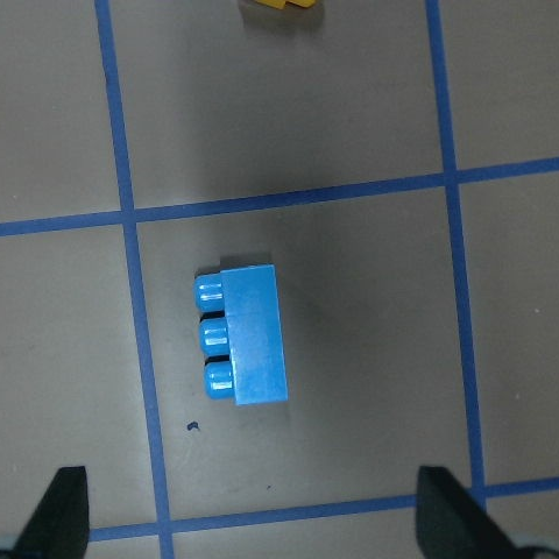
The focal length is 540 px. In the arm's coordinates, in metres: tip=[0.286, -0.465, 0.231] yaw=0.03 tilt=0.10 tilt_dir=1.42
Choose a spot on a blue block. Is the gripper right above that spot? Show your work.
Blue block: pixel (242, 338)
Going straight down, the gripper lands at: (229, 361)
Error right in the image ≈ 0.010 m
Error up in the image ≈ 0.017 m
Image right, in the arm's axes = (cos(yaw), sin(yaw)) = (cos(0.03), sin(0.03)) = (1.000, 0.030)
Image up, in the arm's axes = (-sin(yaw), cos(yaw)) = (-0.030, 1.000)
Move = error right · image right + error up · image up = 0.010 · (1.000, 0.030) + 0.017 · (-0.030, 1.000) = (0.009, 0.017) m
Target = tip + move = (0.286, -0.465) + (0.009, 0.017) = (0.295, -0.448) m
Length of the move = √(0.009² + 0.017²) = 0.019 m
Lined up (within 0.02 m)? 0.019 < 0.02, so yes
